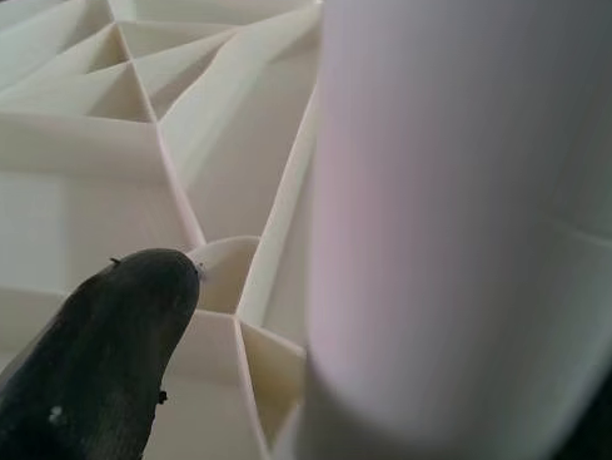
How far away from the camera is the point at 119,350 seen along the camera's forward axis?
0.220ft

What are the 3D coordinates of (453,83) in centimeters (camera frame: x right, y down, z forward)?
(1.5, -1.4, 5.0)

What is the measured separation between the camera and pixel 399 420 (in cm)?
6.4

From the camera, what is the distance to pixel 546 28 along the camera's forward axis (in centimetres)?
4.6

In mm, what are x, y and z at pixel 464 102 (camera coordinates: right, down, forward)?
(16, -13, 50)

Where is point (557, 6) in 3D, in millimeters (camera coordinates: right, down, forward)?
(23, -20, 46)

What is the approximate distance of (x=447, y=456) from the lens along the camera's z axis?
6.3 centimetres

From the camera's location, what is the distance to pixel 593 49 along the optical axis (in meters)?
0.046

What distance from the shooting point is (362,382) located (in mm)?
62

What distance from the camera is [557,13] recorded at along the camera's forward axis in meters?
0.046

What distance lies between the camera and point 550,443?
0.062 meters

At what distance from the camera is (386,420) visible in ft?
0.219
